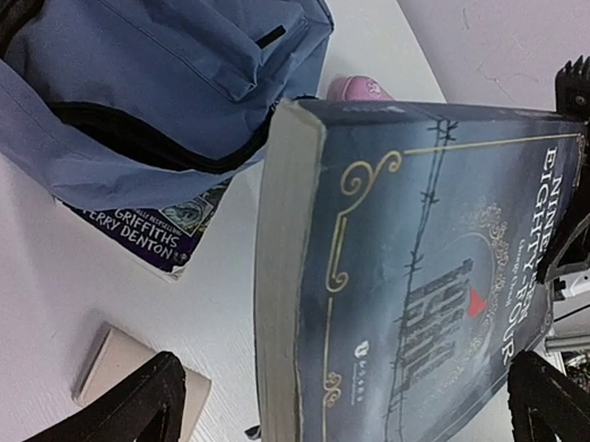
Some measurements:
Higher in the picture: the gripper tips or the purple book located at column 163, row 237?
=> the purple book located at column 163, row 237
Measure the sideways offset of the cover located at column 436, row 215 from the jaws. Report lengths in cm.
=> right: 2.3 cm
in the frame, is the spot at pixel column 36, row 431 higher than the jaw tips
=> no
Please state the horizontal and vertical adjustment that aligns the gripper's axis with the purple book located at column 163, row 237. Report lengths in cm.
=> left: 16.4 cm and down: 9.0 cm
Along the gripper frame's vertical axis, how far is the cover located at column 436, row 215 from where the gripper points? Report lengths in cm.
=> up: 3.3 cm
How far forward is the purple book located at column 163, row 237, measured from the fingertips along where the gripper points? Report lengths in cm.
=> about 19.2 cm
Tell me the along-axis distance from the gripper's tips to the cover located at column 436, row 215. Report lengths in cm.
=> about 2.8 cm
